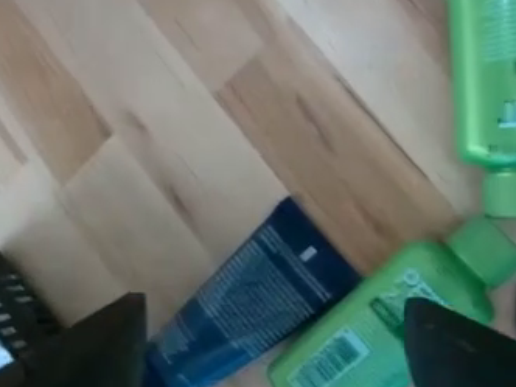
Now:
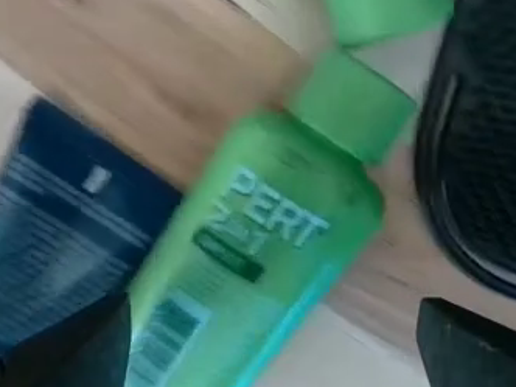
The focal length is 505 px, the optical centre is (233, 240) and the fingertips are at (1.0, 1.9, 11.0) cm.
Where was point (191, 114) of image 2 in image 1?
[379, 229]
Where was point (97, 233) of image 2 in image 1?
[299, 285]
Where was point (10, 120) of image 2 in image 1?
[266, 205]
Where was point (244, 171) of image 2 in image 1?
[413, 272]
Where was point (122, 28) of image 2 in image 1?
[351, 171]
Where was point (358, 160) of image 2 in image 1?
[484, 283]
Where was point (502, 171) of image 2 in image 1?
out of view
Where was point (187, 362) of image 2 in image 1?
[343, 380]
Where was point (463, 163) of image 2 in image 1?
out of view
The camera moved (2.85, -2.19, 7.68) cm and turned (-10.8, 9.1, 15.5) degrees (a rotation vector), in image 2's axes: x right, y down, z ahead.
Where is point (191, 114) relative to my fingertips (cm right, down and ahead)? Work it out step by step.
In image 1: (379, 229)
Lens distortion: small
Without the rotation = (379, 229) rotated by (10.8, -9.1, -15.5) degrees = (278, 107)
Shift in x = 278 − 191 = 87 px
Pixels from centre = 278 − 233 = 45 px
Depth = (focal length × move right − pixels from centre × move ahead) / shift = (505 × 2.85 − 45 × 7.68) / 87 = (1439.25 − 345.6) / 87 = 1093.65 / 87 = 12.6 cm
Right of the camera = (x − centre x) × depth / focal length = (191 − 233) × 12.6 / 505 = -1.0 cm
Down from the camera = (y − centre y) × depth / focal length = (114 − 240) × 12.6 / 505 = -3.1 cm
From the fingertips = (right, down, depth) − fingertips = (-1.0, -3.1, 12.6) − (1.0, 1.9, 11.0) = (-2.0, -5.0, 1.6) cm
Would closing now pinch that exact spot? no
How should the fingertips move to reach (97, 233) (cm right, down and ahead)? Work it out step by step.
In image 1: (299, 285)
Lens distortion: small
Without the rotation = (299, 285) rotated by (10.8, -9.1, -15.5) degrees = (216, 182)
Shift in x = 216 − 97 = 119 px
Pixels from centre = 216 − 233 = -17 px
Depth = (focal length × move right − pixels from centre × move ahead) / shift = (505 × 2.85 − (-17) × 7.68) / 119 = (1439.25 − (-130.56)) / 119 = 1569.81 / 119 = 13.2 cm
Right of the camera = (x − centre x) × depth / focal length = (97 − 233) × 13.2 / 505 = -3.6 cm
Down from the camera = (y − centre y) × depth / focal length = (233 − 240) × 13.2 / 505 = -0.2 cm
From the fingertips = (right, down, depth) − fingertips = (-3.6, -0.2, 13.2) − (1.0, 1.9, 11.0) = (-4.6, -2.1, 2.2) cm
Would closing now pinch that exact spot? no
